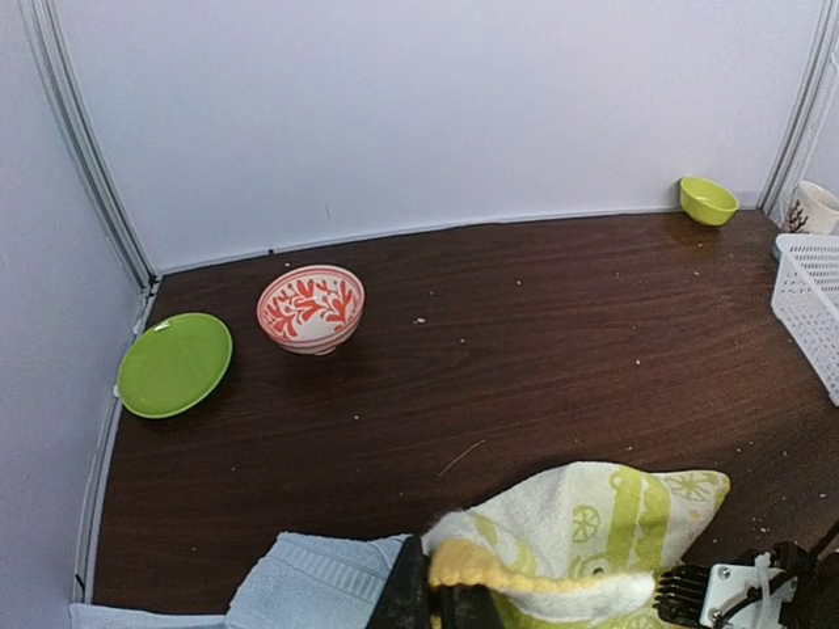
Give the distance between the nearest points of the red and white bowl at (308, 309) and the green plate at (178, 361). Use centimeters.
4.5 cm
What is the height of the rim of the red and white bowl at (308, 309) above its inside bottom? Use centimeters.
4.5 cm
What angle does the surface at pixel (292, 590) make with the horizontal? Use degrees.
18 degrees
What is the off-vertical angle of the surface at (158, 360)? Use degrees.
83 degrees
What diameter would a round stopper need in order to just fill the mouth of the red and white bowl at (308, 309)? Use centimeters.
10.6 cm
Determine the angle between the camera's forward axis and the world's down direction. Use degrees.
45 degrees
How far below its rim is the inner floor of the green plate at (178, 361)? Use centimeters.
1.2 cm
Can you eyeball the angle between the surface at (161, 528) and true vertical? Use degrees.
90 degrees
